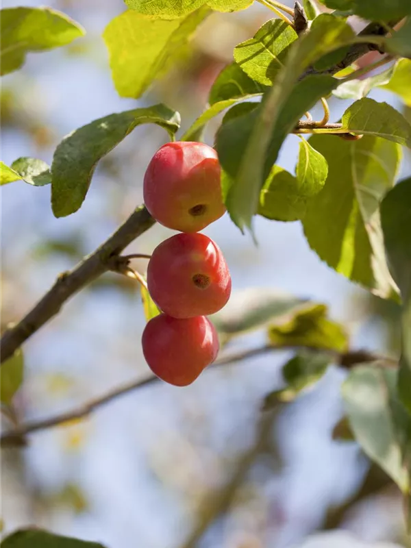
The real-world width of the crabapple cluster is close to 2.4 centimetres.
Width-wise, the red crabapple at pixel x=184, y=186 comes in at 2.7 centimetres.
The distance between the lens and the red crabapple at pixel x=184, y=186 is 28.8 centimetres.
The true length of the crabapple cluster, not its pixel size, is 7.5 centimetres.
